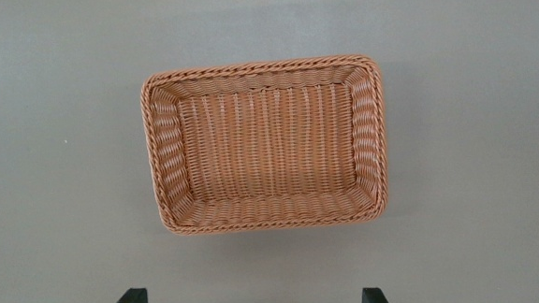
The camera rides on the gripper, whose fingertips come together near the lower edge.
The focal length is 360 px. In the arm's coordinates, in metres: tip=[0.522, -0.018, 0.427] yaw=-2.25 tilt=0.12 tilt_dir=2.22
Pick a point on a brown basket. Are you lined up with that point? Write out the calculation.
Brown basket: at (264, 145)
Spot straight below the gripper: (280, 144)
Gap right in the picture ≈ -0.026 m
Gap up in the picture ≈ -0.002 m
Picture right, in the arm's axes = (cos(yaw), sin(yaw)) = (cos(-2.25), sin(-2.25)) = (-0.628, -0.778)
Picture up, in the arm's axes = (-sin(yaw), cos(yaw)) = (0.778, -0.628)
Move = gap right × picture right + gap up × picture up = -0.026 × (-0.628, -0.778) + (-0.002) × (0.778, -0.628) = (0.015, 0.021) m
New position = tip + move = (0.522, -0.018) + (0.015, 0.021) = (0.537, 0.003) m
Distance to move = √(0.015² + 0.021²) = 0.026 m
Lined up (within 0.02 m)? 0.026 ≥ 0.02, so no
